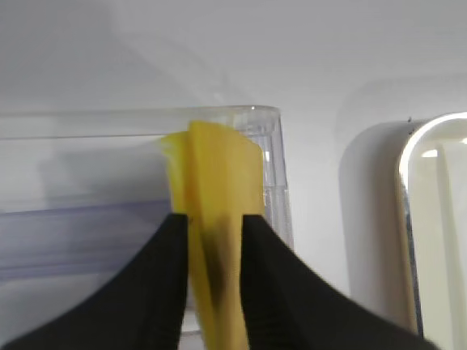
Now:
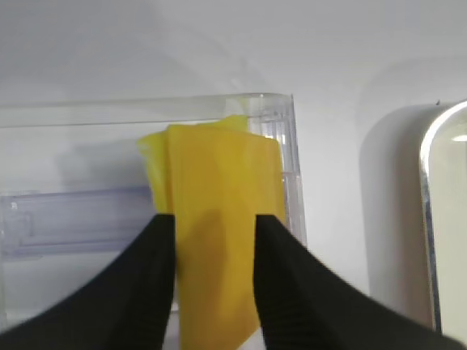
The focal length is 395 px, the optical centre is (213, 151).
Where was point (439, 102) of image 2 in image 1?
[410, 119]
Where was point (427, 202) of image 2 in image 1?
[408, 214]
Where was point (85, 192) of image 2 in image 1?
[58, 210]
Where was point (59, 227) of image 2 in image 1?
[28, 248]
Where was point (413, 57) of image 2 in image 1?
[386, 76]
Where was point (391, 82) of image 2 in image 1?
[367, 100]
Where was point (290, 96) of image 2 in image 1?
[272, 111]
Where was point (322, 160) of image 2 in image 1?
[304, 175]
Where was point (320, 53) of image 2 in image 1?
[300, 70]
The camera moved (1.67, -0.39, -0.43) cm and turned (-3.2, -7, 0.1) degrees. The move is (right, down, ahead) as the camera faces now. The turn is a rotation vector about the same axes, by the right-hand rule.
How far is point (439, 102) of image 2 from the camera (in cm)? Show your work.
Match in image 1: (410, 119)
Lens distortion: small
Corrected for the turn = (410, 119) rotated by (3.2, 7, -0.1) degrees = (476, 93)
Disparity in x = 476 - 439 = 37 px
Pixels from centre = 476 - 213 = 263 px
Depth = (focal length * move right - pixels from centre * move ahead) / disparity = (395 * 1.67 - 263 * (-0.43)) / 37 = (659.65 - (-113.09)) / 37 = 772.74 / 37 = 20.9 cm
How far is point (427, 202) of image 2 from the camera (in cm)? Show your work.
Match in image 1: (408, 214)
Lens distortion: small
Corrected for the turn = (408, 214) rotated by (3.2, 7, -0.1) degrees = (470, 195)
Disparity in x = 470 - 427 = 43 px
Pixels from centre = 470 - 213 = 257 px
Depth = (focal length * move right - pixels from centre * move ahead) / disparity = (395 * 1.67 - 257 * (-0.43)) / 43 = (659.65 - (-110.51)) / 43 = 770.16 / 43 = 17.9 cm
